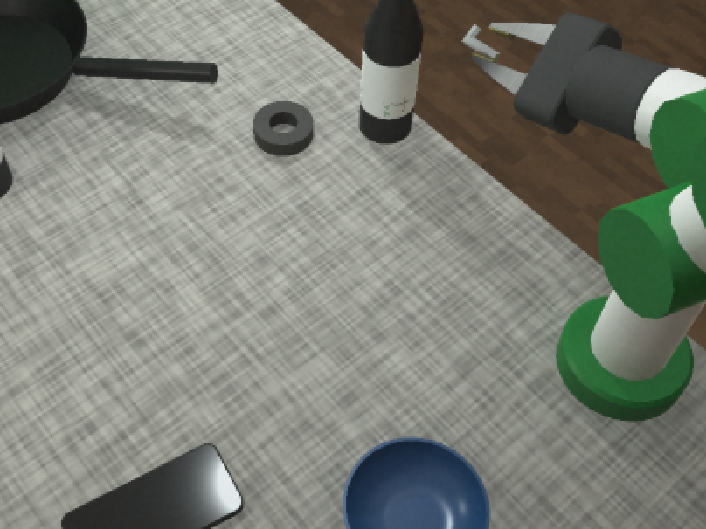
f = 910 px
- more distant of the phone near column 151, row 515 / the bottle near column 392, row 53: The bottle
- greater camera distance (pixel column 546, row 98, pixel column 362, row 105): Pixel column 362, row 105
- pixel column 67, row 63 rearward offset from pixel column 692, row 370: 0.24 m
